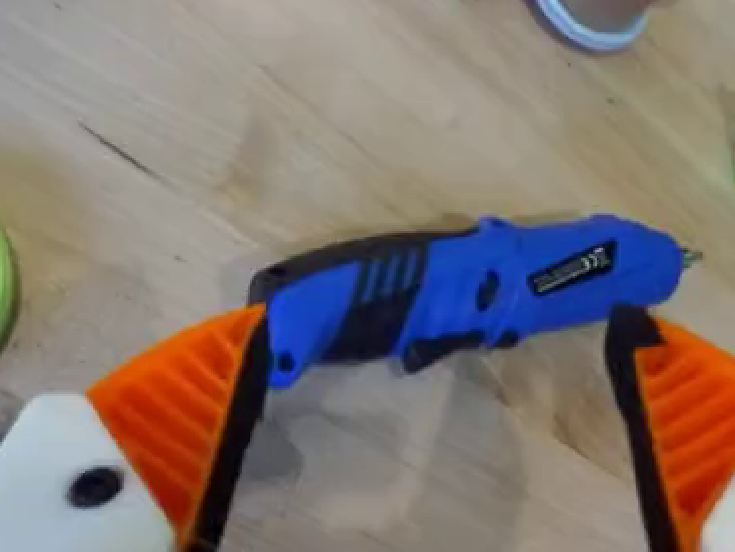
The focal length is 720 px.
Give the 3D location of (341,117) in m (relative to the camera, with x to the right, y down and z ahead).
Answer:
(-0.011, -0.068, 0.315)

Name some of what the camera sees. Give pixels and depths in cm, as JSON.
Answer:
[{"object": "screwdriver", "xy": [456, 296], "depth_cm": 27.0}]

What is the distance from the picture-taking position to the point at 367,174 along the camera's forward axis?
31.3 centimetres

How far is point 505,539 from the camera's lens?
30.2cm

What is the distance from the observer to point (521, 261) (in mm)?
280

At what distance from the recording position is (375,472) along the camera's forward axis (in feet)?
0.939

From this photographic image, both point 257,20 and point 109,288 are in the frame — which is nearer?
point 109,288

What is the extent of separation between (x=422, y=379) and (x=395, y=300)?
2.22 inches

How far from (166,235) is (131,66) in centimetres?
6.7

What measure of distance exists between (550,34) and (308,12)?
0.133 metres

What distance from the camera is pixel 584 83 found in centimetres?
37.5

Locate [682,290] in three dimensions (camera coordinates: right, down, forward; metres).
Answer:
(0.168, 0.008, 0.371)

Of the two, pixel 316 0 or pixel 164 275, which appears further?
pixel 316 0

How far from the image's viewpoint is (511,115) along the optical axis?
351mm

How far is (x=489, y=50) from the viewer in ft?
1.165

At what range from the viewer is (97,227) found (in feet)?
0.876

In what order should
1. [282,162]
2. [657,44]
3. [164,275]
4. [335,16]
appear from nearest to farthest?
[164,275], [282,162], [335,16], [657,44]

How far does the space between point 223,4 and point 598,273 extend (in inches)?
7.48
